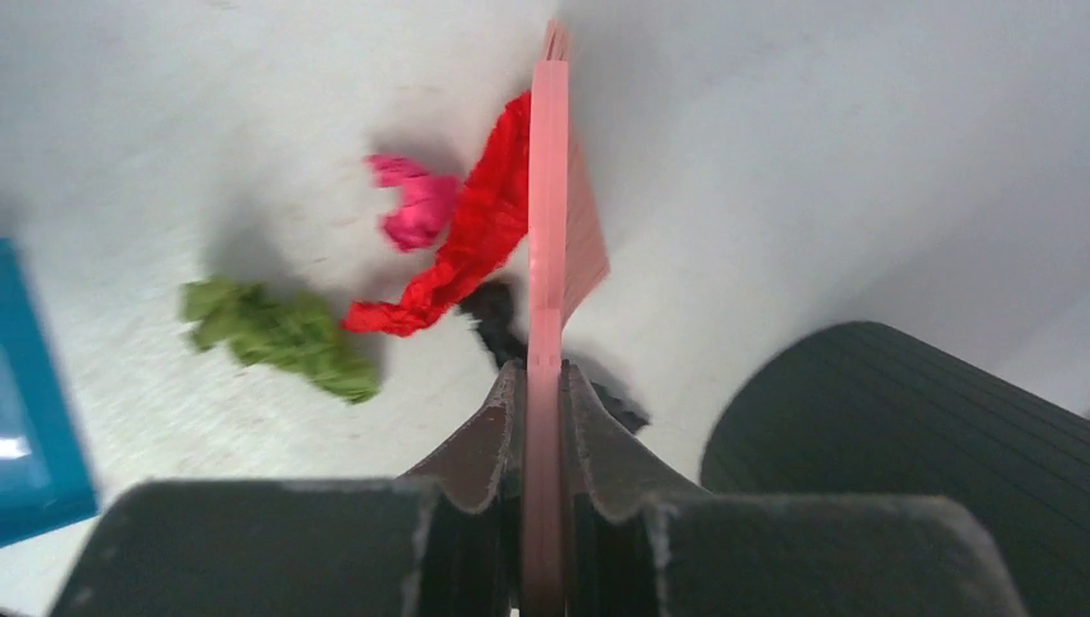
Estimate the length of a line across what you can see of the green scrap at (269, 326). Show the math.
Physical size ≈ 7.5 cm
Edge pixels: (183, 297), (369, 361)
Apparent size = sqrt((369 - 183)^2 + (361 - 297)^2) = 197 px
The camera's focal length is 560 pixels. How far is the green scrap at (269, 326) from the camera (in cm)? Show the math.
Distance from the camera = focal length * physical size / apparent size = 560 * 7.5 / 197 = 21.3 cm
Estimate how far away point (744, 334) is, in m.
0.329
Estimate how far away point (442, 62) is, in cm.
20.7
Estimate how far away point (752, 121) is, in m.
0.263
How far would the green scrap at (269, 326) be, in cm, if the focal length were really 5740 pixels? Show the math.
Distance from the camera = focal length * physical size / apparent size = 5740 * 7.5 / 197 = 218.5 cm
